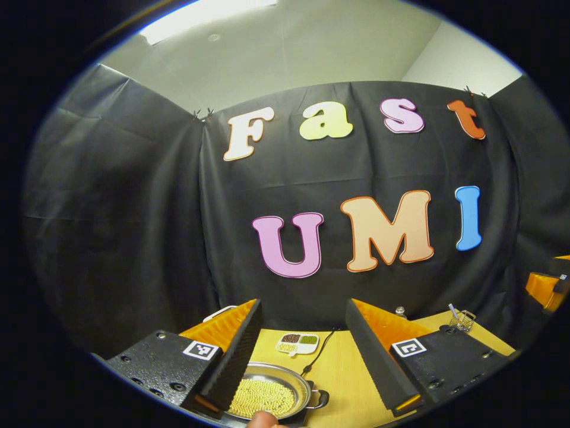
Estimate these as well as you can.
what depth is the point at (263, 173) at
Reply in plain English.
It's 842 mm away.
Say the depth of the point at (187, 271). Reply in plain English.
It's about 747 mm away.
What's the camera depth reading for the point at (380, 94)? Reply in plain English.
Roughly 669 mm from the viewpoint.
